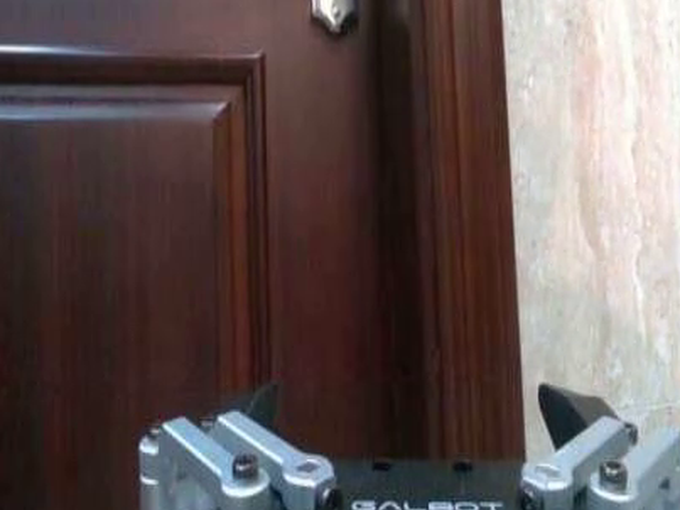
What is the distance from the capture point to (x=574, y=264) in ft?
1.495

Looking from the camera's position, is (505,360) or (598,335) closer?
(505,360)

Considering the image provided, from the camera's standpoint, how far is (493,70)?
427 mm

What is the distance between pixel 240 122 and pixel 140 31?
105 mm

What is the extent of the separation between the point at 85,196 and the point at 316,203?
199 millimetres

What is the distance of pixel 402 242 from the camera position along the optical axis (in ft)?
1.571

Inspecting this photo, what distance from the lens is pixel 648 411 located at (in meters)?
0.466

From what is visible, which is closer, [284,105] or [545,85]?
[545,85]

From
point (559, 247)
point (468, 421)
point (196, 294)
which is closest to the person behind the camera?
point (468, 421)

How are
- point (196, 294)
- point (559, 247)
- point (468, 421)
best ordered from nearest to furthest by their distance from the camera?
point (468, 421) → point (559, 247) → point (196, 294)

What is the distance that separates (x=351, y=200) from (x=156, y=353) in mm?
202

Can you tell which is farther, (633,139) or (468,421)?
(633,139)

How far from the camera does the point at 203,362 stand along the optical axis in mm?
502

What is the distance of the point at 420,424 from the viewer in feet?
1.478

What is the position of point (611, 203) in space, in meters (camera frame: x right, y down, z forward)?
(0.240, -0.034, 0.463)

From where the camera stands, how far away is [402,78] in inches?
18.60

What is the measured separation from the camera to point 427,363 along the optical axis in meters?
0.438

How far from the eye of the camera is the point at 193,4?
50.5 centimetres

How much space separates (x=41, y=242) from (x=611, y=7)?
0.522 m

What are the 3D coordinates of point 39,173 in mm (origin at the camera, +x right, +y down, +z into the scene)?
(-252, -53, 482)

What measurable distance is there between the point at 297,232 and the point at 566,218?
0.240 metres

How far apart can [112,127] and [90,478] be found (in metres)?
0.225

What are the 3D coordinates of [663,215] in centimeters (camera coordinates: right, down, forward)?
(29.4, -2.7, 47.2)
